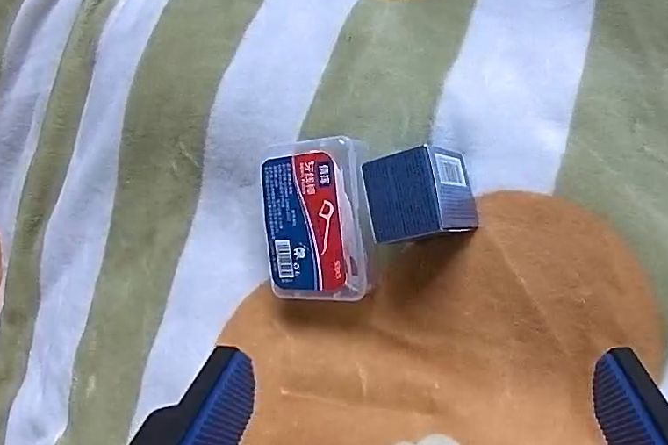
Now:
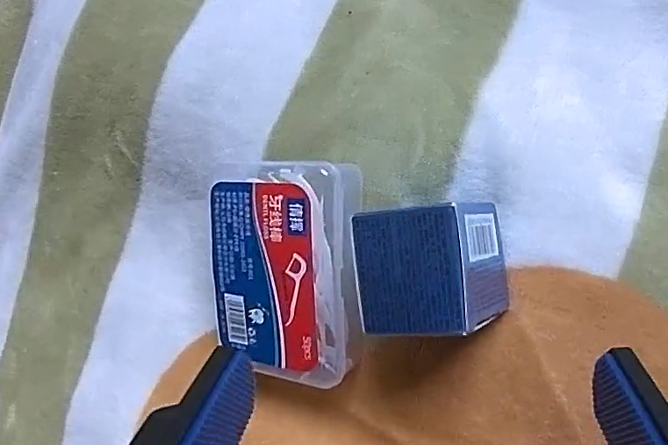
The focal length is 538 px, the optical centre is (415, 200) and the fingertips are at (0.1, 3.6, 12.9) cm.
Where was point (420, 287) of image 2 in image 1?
[410, 204]
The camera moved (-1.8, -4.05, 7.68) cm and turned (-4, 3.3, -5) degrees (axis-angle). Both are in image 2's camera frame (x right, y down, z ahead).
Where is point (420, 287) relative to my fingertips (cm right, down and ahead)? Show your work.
In image 1: (410, 204)
Lens distortion: small
With the camera's turn undone = (410, 204) rotated by (4, -3.3, 5) degrees = (380, 165)
Disparity in y = 165 - 287 = -122 px
Pixels from centre = 165 - 200 = -35 px
Depth = (focal length · move down - pixels from centre · move ahead) / disparity = (538 · (-4.05) - (-35) · 7.68) / (-122) = (-2178.9 - (-268.8)) / (-122) = -1910.1 / (-122) = 15.7 cm
Right of the camera = (x - centre x) · depth / focal length = (420 - 415) · 15.7 / 538 = 0.1 cm
Down from the camera = (y - centre y) · depth / focal length = (287 - 200) · 15.7 / 538 = 2.5 cm
From the fingertips = (right, down, depth) - fingertips = (0.1, 2.5, 15.7) - (0.1, 3.6, 12.9) = (0.0, -1.1, 2.8) cm
If I closed now, would that point be between the fingertips? no
